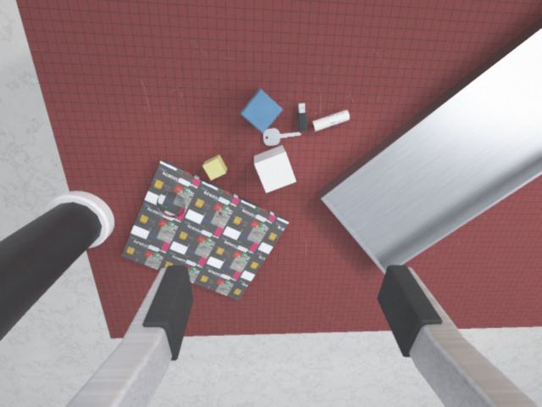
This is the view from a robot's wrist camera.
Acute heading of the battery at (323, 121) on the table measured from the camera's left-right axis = 18°
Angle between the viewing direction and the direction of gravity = 24°
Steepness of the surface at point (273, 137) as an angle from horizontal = 0°
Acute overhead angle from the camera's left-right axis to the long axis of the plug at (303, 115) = 85°
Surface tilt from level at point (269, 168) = 0°
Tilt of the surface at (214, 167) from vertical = 90°
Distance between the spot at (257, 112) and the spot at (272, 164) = 3 inches
